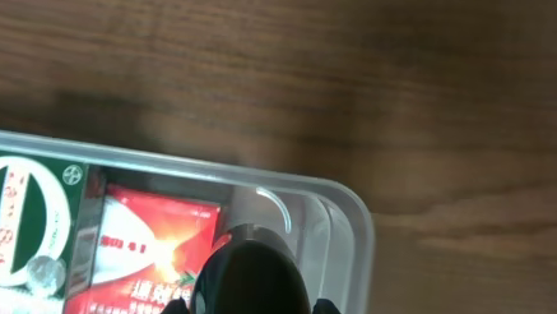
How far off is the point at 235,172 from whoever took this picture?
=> Close to 5.6 inches.
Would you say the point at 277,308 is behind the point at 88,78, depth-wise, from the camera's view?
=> no
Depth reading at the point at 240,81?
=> It's roughly 9.3 inches from the lens.
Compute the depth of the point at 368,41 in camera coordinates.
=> I'd say 9.5 inches.
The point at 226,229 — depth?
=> The point at 226,229 sits about 9.3 inches away.
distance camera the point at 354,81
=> 9.5 inches.
